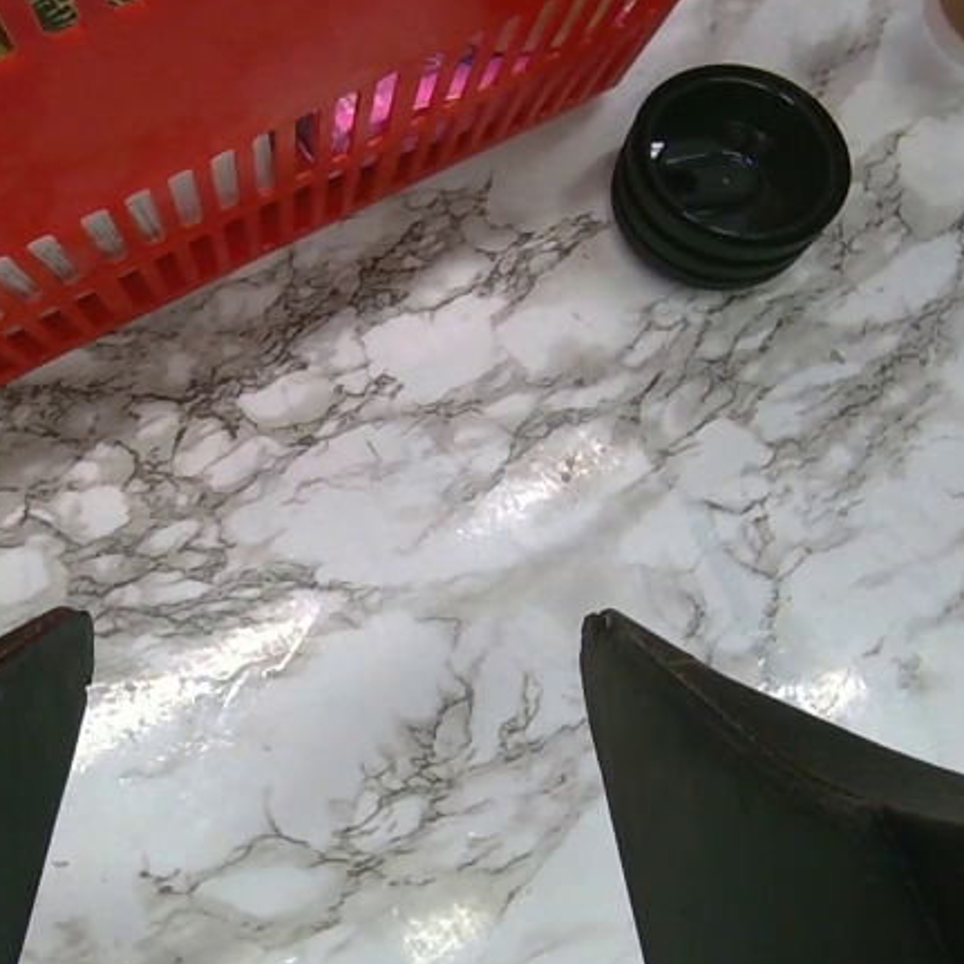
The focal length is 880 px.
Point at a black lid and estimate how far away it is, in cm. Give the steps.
Pixel: (734, 164)
Edge pixels: (680, 279), (780, 79)
Span in pixels = sqrt((780 - 680)**2 + (279 - 79)**2) = 224 px
Real span ~ 9.4 cm
Depth = focal length * real span / span in pixels = 880 * 9.4 / 224 = 36.9 cm
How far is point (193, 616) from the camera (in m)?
0.359
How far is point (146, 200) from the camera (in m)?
0.282
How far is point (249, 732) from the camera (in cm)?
35.2
